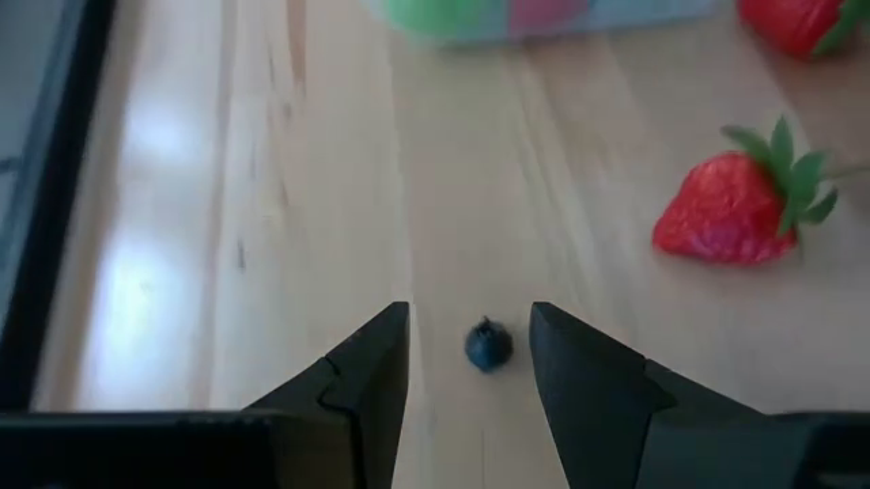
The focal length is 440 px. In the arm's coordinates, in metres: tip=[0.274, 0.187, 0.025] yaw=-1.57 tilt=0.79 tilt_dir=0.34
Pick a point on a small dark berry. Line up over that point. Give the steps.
Small dark berry: at (488, 345)
Spot straight below the gripper: (504, 345)
Gap right in the picture ~ -0.004 m
Gap up in the picture ~ 0.000 m
Picture right, in the arm's axes = (cos(yaw), sin(yaw)) = (cos(-1.57), sin(-1.57)) = (0.001, -1.000)
Picture up, in the arm's axes = (-sin(yaw), cos(yaw)) = (1.000, 0.001)
Move = gap right * picture right + gap up * picture up = -0.004 * (0.001, -1.000) + 0.000 * (1.000, 0.001) = (0.000, 0.004) m
New position = tip + move = (0.274, 0.187) + (0.000, 0.004) = (0.274, 0.191) m
Length of the move = sqrt(0.000**2 + 0.004**2) = 0.004 m
Lined up before moving (within 0.02 m)? 0.004 < 0.02, so yes
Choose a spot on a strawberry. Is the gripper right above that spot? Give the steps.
Strawberry: at (729, 216)
Spot straight below the gripper: (504, 345)
Gap right in the picture ~ 0.065 m
Gap up in the picture ~ 0.027 m
Picture right, in the arm's axes = (cos(yaw), sin(yaw)) = (cos(-1.57), sin(-1.57)) = (0.001, -1.000)
Picture up, in the arm's axes = (-sin(yaw), cos(yaw)) = (1.000, 0.001)
Move = gap right * picture right + gap up * picture up = 0.065 * (0.001, -1.000) + 0.027 * (1.000, 0.001) = (0.027, -0.065) m
New position = tip + move = (0.274, 0.187) + (0.027, -0.065) = (0.301, 0.122) m
Length of the move = sqrt(0.027**2 + (-0.065)**2) = 0.070 m
Lined up (within 0.02 m)? 0.070 >= 0.02, so no
